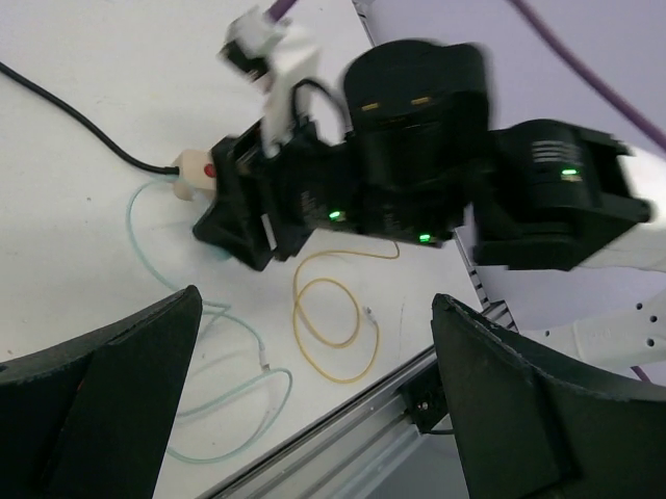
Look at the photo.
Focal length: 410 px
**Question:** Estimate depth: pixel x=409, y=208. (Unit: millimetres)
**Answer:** 235 mm.

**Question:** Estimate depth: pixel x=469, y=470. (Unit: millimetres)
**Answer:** 107 mm.

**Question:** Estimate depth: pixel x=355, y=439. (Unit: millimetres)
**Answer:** 476 mm.

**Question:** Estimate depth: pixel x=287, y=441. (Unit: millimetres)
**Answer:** 426 mm.

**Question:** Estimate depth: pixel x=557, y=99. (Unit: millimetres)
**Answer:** 694 mm.

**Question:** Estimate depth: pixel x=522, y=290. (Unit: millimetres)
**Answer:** 800 mm.

